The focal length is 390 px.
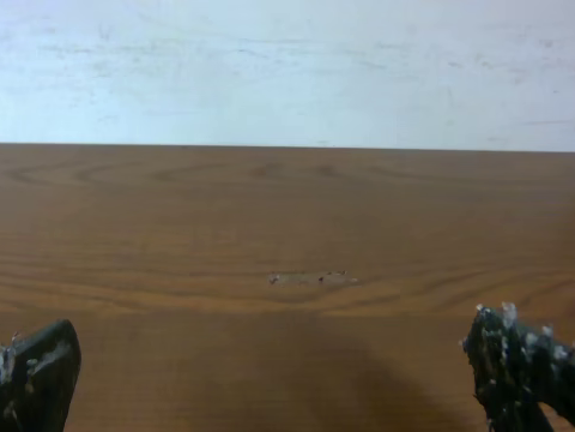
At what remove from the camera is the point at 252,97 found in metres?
0.563

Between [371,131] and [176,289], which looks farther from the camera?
[371,131]

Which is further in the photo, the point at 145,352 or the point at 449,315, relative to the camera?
the point at 449,315

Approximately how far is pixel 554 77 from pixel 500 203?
0.231 m

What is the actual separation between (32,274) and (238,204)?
8.80 inches

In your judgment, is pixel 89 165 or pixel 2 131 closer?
pixel 89 165

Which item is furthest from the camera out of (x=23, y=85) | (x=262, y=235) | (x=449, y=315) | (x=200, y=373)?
(x=23, y=85)

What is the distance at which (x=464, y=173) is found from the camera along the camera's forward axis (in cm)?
55.9

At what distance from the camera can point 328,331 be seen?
310 millimetres

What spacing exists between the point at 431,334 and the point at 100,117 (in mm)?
526

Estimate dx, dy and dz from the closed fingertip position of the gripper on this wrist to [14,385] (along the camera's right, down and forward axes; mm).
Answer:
(-45, -2, -25)

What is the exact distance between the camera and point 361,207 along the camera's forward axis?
47.0cm

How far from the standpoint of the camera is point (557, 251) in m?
0.417

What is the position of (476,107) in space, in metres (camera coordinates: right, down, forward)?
(0.278, -0.160, 0.590)

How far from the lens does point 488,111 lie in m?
0.594

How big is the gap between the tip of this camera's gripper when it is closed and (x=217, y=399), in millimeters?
187

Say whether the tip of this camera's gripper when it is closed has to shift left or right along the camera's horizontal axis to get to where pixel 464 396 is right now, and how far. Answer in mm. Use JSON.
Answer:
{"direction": "right", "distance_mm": 126}

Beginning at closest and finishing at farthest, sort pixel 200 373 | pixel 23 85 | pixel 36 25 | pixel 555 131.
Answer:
1. pixel 200 373
2. pixel 36 25
3. pixel 23 85
4. pixel 555 131

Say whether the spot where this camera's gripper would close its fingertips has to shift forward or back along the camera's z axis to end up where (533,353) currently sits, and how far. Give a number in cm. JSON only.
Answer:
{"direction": "back", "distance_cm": 2.0}

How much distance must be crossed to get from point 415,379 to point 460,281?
126 mm

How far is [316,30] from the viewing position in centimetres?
52.0

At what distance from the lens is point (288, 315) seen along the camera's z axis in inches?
12.66

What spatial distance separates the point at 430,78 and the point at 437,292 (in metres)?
0.343

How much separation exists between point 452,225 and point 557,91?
313 millimetres

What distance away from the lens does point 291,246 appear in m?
0.398

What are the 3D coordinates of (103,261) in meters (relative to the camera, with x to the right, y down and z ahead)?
(-0.177, 0.043, 0.363)

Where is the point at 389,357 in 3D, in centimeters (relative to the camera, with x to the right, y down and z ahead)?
(7.6, 10.5, 29.4)
